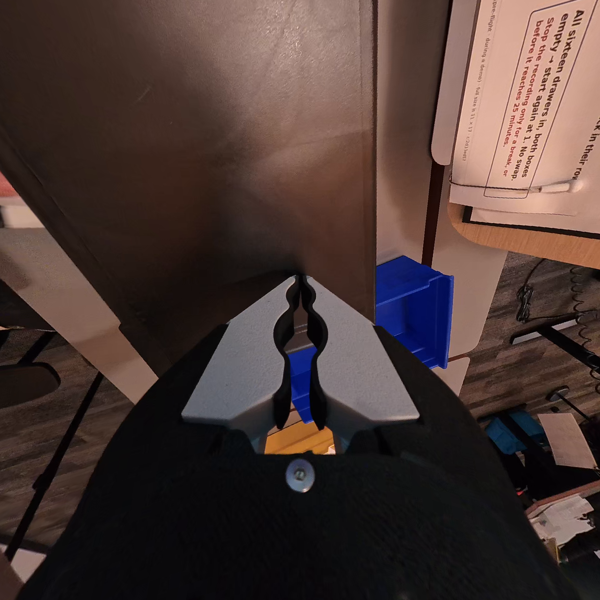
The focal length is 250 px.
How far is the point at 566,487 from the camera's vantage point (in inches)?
86.52

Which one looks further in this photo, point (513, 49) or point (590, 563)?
point (590, 563)

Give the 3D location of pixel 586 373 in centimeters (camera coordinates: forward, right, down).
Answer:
(261.0, 296.7, 76.0)

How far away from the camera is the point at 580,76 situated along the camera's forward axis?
18.0cm

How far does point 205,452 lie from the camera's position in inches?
2.24

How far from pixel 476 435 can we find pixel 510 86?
277mm

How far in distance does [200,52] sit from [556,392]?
3.894 metres

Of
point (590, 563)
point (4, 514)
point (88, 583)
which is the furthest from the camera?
point (590, 563)

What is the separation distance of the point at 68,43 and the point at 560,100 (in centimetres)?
30.2

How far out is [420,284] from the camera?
34.5 cm

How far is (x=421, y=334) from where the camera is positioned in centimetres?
48.1

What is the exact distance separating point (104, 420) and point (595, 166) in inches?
83.13

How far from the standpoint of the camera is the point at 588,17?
16.6cm

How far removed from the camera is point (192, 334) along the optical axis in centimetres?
16.0

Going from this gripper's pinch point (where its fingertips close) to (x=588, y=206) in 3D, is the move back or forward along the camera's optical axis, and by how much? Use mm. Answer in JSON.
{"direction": "forward", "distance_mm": 58}

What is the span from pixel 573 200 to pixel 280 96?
26.6cm

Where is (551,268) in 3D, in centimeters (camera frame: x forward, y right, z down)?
(159.9, 159.9, -20.2)

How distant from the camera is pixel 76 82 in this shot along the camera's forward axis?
8.9 cm

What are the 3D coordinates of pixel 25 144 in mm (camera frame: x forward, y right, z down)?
(95, -104, -59)

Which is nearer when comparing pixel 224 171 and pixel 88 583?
pixel 88 583

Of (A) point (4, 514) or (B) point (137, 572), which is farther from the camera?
(A) point (4, 514)

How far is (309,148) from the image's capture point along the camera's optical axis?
4.63 inches

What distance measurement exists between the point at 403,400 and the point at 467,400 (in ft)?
9.655

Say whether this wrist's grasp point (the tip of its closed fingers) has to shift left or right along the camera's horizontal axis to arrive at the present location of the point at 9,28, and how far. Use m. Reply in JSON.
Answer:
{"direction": "left", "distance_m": 0.092}

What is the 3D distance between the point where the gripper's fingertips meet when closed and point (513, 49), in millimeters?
240

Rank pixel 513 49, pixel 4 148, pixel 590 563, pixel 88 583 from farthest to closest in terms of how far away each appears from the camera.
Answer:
pixel 590 563 → pixel 513 49 → pixel 4 148 → pixel 88 583

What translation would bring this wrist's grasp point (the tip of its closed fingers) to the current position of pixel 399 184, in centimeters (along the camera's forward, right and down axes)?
(20.2, 14.0, -14.9)
